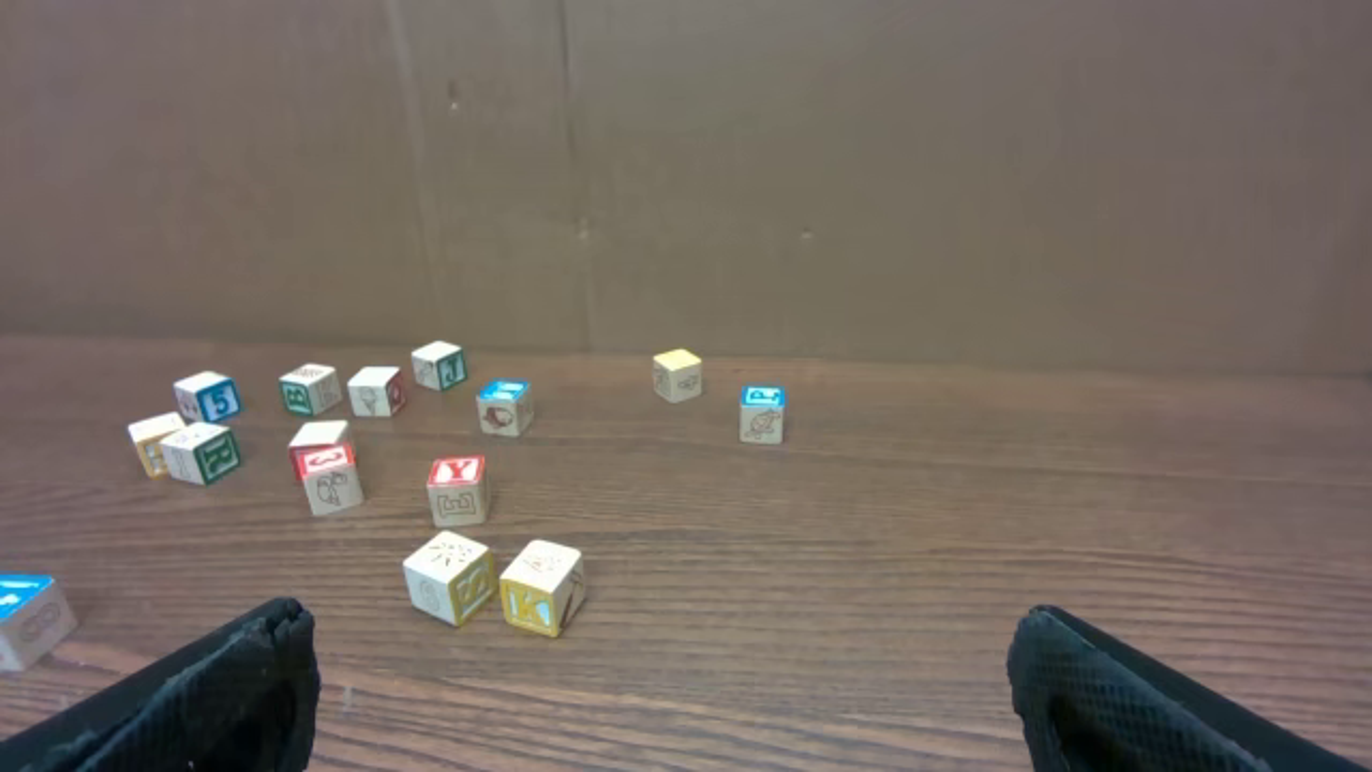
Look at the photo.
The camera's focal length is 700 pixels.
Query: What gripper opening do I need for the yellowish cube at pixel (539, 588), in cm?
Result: 4.5 cm.
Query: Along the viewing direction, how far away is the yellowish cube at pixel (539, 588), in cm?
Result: 32.2 cm.
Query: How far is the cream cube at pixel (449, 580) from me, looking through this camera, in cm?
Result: 32.9 cm.
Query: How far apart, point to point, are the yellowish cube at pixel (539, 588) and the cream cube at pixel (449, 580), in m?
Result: 0.045 m.
